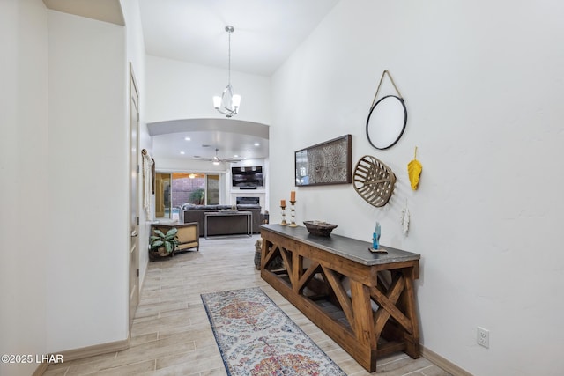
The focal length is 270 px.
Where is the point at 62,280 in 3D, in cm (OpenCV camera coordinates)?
(-166, 70, 206)

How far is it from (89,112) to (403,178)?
2.61 m

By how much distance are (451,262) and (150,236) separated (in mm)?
5157

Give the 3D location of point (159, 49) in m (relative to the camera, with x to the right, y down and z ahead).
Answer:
(-1.95, -2.19, 4.32)

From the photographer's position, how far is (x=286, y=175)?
4.54 meters

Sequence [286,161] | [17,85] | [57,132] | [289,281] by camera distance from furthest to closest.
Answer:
[286,161] > [289,281] > [57,132] > [17,85]

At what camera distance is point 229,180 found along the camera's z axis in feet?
41.0

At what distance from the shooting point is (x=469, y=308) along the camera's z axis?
1807mm

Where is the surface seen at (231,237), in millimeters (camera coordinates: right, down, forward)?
(-1446, 1409, 7781)

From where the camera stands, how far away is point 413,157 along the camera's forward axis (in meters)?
2.22

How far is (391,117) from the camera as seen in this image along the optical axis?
244 cm

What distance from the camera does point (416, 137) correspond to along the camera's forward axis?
2.21 m

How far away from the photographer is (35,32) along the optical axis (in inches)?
73.3

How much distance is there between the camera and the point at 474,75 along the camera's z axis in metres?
1.80

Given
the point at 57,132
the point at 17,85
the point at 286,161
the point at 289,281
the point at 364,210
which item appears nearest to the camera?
the point at 17,85

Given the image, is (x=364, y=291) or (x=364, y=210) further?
(x=364, y=210)

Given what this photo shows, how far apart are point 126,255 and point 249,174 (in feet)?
33.0

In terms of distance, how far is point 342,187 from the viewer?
123 inches

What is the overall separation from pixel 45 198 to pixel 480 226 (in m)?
3.04

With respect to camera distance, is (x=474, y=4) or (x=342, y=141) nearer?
(x=474, y=4)

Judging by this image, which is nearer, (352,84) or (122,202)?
(122,202)

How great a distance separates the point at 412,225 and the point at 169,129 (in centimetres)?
454

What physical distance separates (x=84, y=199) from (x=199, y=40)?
298cm
